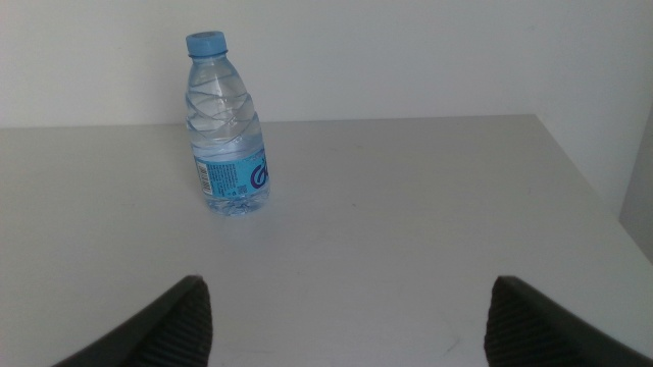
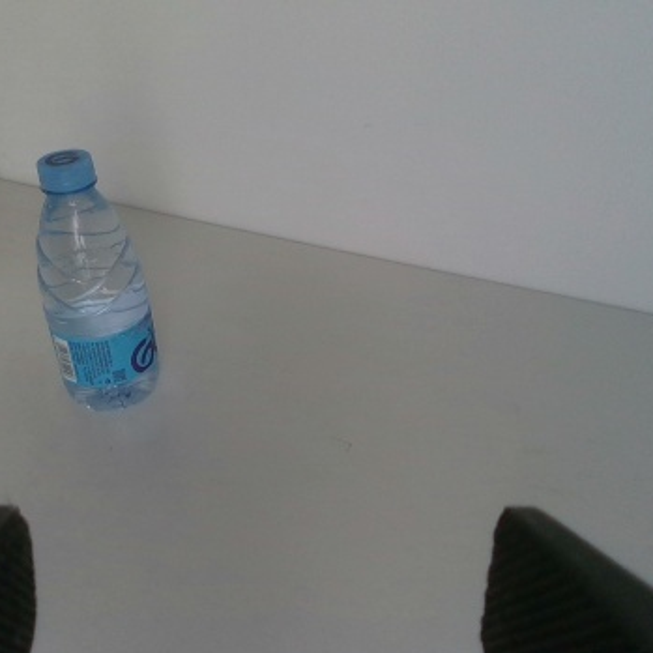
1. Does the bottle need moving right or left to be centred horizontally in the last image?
right
